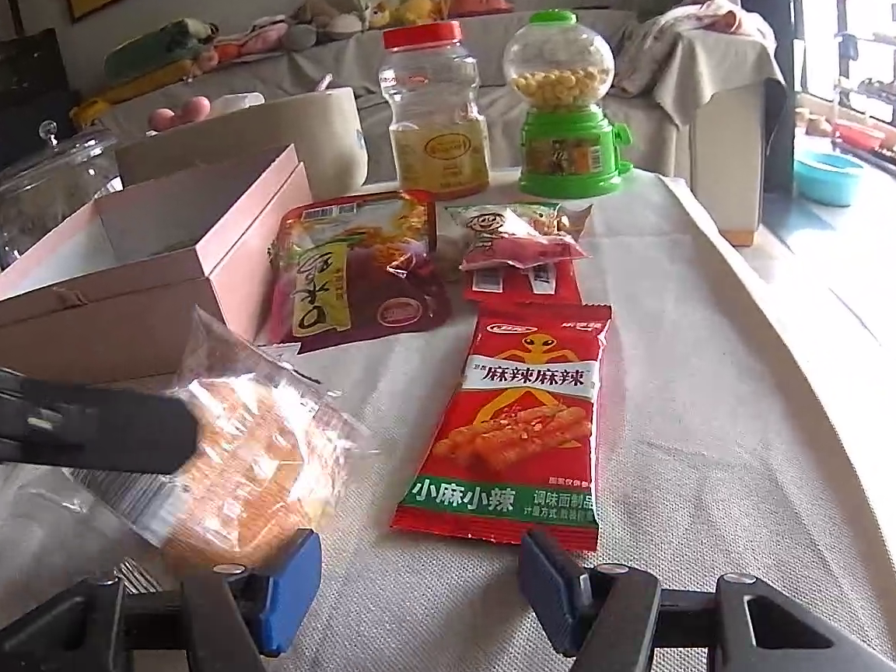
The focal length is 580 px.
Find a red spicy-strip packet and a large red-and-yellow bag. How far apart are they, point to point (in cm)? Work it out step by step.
Red spicy-strip packet: at (519, 424), depth ≈ 20.3 cm
Large red-and-yellow bag: at (355, 268), depth ≈ 30.9 cm
Offset in the image plane ≈ 10.6 cm
Depth offset = 30.9 - 20.3 = 10.6 cm
Total distance = sqrt(offset in the image plane^2 + depth offset^2) = sqrt(10.6^2 + 10.6^2) = 15.0 cm
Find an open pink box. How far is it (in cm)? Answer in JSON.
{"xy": [138, 299], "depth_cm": 27.3}
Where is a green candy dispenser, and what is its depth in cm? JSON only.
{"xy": [565, 113], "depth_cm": 39.9}
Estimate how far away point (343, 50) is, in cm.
185.4
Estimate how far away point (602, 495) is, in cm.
18.3
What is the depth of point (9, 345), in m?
0.29
